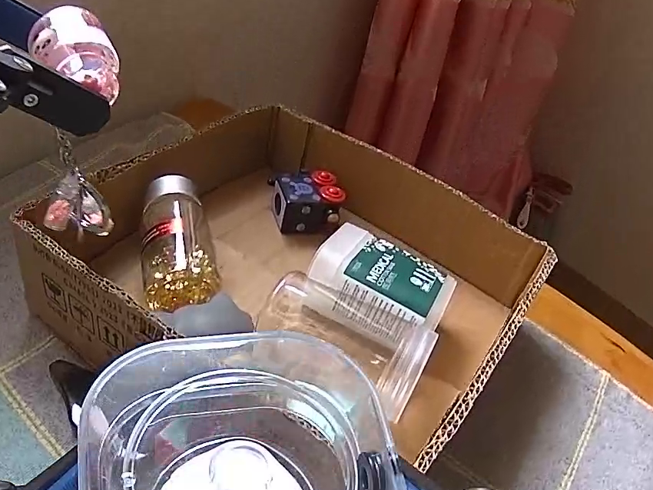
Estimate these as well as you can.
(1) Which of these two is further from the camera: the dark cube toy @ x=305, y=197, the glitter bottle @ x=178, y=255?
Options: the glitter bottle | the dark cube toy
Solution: the dark cube toy
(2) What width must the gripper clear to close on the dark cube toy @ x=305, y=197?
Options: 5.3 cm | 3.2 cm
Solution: 5.3 cm
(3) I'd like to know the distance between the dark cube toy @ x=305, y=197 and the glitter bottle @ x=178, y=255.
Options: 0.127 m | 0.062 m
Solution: 0.127 m
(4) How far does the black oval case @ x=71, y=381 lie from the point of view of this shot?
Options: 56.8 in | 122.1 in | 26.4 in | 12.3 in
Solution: 12.3 in
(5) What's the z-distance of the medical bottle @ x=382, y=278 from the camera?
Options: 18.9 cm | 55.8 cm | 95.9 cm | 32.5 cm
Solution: 32.5 cm
